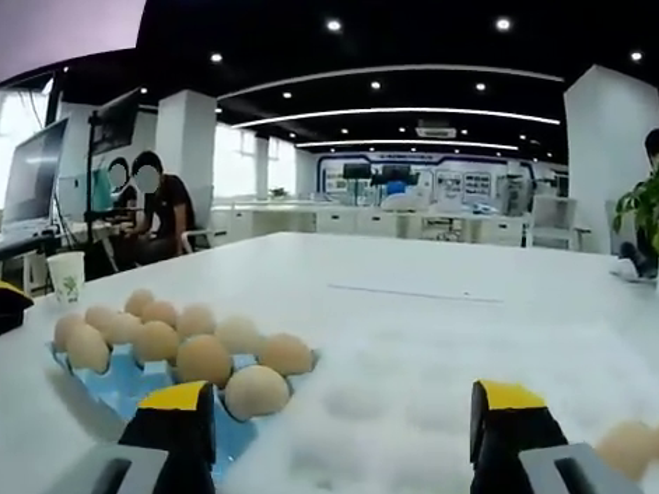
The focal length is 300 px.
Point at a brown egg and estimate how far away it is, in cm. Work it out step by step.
Position in the image: (286, 353)
Edges: (263, 342), (312, 367)
Span in the image = √((312 − 263)² + (367 − 342)²) = 55 px
True span ≈ 3.9 cm
Distance = focal length × true span ÷ span in the image = 300 × 3.9 ÷ 55 = 21.3 cm
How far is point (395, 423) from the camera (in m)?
0.146
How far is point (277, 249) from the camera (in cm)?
82.3
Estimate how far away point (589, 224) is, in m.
2.495
